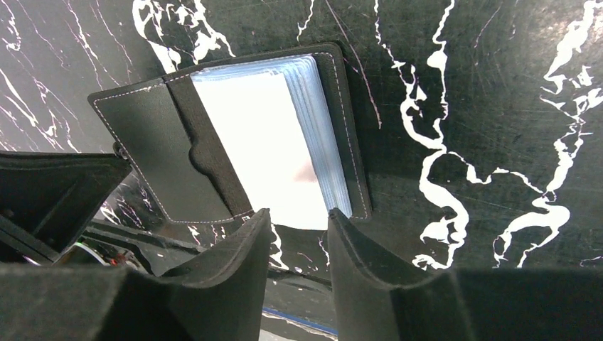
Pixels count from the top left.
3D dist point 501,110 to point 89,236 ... 49.8 centimeters
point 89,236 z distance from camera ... 42.7 centimeters
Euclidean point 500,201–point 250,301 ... 12.6 centimeters
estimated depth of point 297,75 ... 13.3 centimeters
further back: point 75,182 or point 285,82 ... point 75,182
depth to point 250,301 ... 9.1 centimeters
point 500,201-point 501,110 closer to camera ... point 501,110
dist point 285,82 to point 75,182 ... 16.8 centimeters
